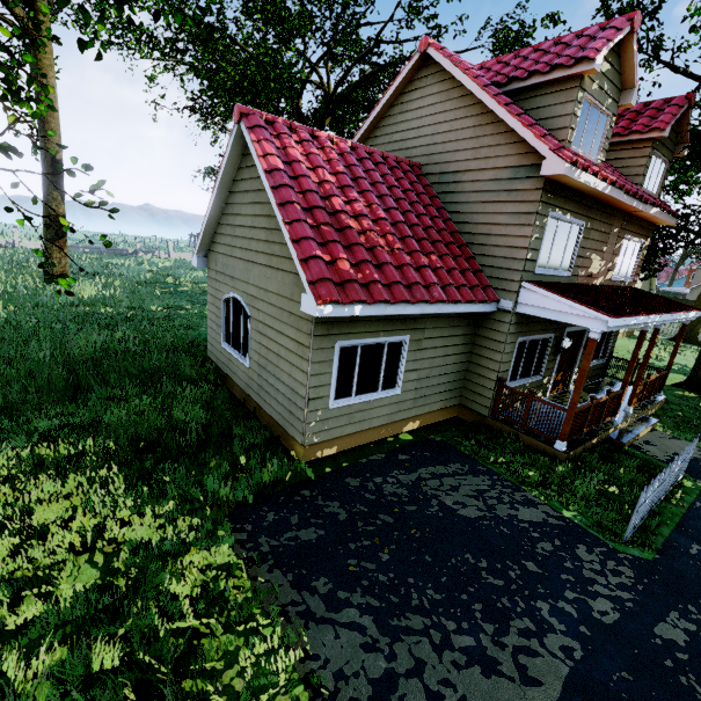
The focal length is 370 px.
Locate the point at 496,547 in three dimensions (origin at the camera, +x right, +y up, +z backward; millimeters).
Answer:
(2302, -3111, -5797)

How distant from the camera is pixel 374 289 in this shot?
22.0 feet

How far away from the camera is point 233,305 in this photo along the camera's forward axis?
9.74 metres

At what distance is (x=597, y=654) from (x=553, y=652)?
0.57m

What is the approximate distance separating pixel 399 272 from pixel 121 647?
6.79 m

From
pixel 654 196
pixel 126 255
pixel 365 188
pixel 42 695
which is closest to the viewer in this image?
pixel 42 695

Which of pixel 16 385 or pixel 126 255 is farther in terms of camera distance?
pixel 126 255

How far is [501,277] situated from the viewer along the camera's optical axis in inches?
355

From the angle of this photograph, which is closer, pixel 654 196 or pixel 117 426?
pixel 117 426

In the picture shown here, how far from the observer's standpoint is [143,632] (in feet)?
12.7

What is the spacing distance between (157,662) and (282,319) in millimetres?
5390

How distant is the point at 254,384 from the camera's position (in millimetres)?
8952

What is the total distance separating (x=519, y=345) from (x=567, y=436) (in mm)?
2509

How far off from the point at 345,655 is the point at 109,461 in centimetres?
490

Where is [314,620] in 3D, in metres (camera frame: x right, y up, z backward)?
(-0.43, -3.19, -4.34)

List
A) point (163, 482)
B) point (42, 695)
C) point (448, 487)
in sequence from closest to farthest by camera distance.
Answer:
point (42, 695) → point (163, 482) → point (448, 487)

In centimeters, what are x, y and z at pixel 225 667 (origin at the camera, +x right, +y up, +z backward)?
(-129, -327, -377)

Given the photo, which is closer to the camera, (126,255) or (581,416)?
(581,416)

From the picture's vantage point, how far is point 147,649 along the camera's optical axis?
3.85 m

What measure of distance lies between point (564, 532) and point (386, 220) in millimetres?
6893

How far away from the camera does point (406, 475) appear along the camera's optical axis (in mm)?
7300

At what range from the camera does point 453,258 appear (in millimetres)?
8999

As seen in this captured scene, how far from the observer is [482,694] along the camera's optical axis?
3850mm
